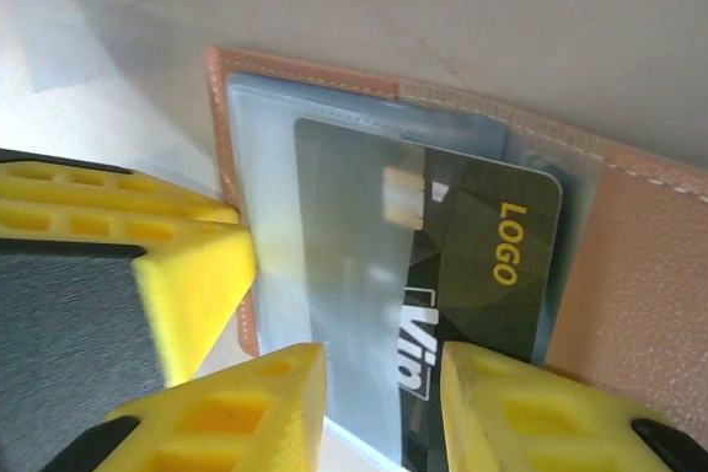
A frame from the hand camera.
Query: Side of the credit card @ [491, 268] with respect to the end effector: left or right?
Result: right
Query: To line the tool tip up with the credit card @ [491, 268], do you move up or down in the image?
Result: up
